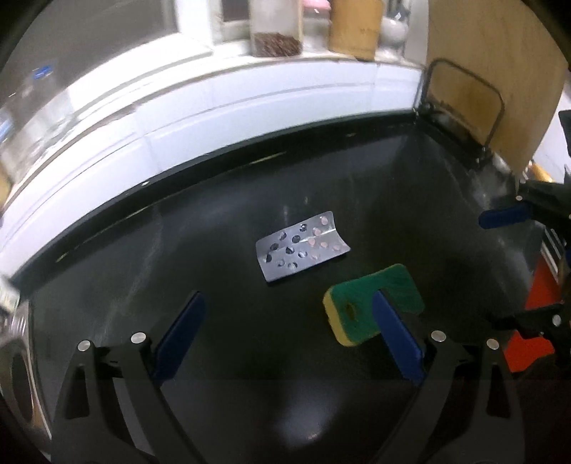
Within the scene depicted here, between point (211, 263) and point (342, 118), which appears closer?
point (211, 263)

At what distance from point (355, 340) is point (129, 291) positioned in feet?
0.935

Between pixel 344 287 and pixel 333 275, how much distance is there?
0.126 feet

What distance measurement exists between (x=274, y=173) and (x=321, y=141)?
0.135 meters

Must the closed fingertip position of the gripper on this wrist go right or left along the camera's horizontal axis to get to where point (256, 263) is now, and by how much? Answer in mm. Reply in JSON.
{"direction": "left", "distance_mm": 35}

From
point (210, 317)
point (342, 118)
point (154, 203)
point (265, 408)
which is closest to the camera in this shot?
point (265, 408)

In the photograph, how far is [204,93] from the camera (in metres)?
0.251

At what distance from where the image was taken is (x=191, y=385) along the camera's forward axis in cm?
17.7

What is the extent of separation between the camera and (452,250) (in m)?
0.266

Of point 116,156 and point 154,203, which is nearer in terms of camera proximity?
point 116,156

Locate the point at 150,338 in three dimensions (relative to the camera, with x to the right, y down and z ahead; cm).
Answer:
(-5.2, 4.2, 6.6)

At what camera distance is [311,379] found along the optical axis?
18.6 cm

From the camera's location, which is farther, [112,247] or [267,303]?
[112,247]

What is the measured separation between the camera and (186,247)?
27.6cm

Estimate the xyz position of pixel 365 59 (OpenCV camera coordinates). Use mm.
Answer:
(154, -329, 304)

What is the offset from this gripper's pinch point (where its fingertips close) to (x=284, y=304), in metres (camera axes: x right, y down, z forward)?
(-0.001, 0.046, 0.104)

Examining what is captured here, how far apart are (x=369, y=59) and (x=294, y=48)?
6.48 inches

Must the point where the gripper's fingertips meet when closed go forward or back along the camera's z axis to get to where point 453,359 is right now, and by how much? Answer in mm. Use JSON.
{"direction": "back", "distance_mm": 82}

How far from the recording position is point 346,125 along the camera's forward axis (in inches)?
16.03

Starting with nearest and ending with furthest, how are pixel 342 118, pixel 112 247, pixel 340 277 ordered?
pixel 340 277, pixel 112 247, pixel 342 118

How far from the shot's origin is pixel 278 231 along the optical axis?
28.9 cm

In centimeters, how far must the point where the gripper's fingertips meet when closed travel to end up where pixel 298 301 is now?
11.5

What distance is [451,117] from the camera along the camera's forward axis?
1.291 ft

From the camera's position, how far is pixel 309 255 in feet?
0.852

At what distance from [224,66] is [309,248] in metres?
0.286

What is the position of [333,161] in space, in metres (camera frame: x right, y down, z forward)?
(0.085, -0.124, 0.373)

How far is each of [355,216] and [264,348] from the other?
0.698 ft
